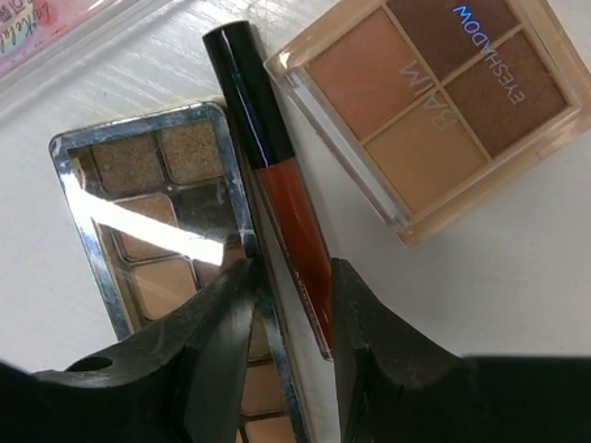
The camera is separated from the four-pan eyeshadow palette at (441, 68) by 0.139 m.
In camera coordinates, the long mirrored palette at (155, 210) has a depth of 0.155 m.
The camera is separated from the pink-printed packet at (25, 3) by 0.141 m.
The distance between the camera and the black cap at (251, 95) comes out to 0.137 m.
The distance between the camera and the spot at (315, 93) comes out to 0.144 m.
